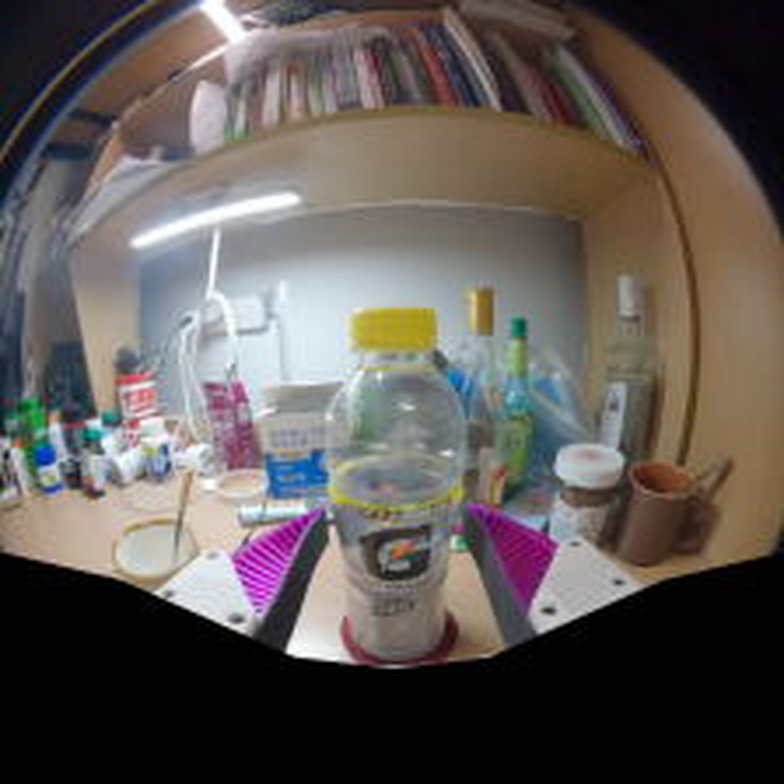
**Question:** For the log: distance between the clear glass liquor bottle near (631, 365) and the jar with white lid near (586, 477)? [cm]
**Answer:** 18.2 cm

